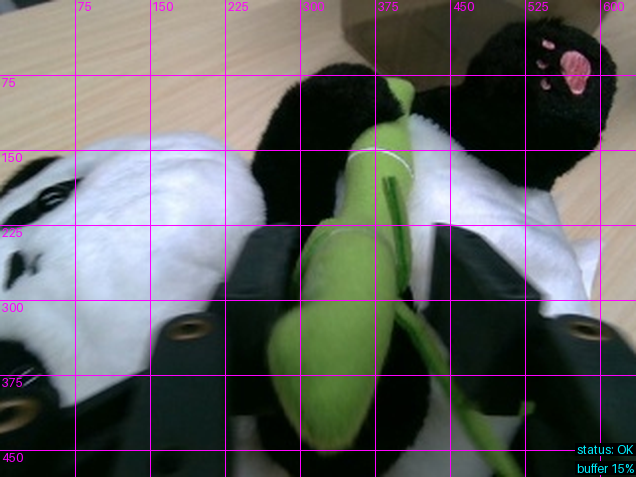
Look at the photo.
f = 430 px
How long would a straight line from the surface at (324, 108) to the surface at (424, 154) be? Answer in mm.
33 millimeters
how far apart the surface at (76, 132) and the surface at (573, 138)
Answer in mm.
290 millimeters
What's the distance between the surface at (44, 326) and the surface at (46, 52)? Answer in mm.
340 millimeters
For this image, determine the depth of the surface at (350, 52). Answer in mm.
363 millimeters
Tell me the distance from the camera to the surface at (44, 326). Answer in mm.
90 millimeters
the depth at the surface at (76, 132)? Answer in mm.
288 millimeters
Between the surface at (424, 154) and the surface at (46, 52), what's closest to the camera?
the surface at (424, 154)
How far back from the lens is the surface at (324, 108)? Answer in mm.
126 millimeters
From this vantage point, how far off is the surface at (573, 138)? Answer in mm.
115 millimeters
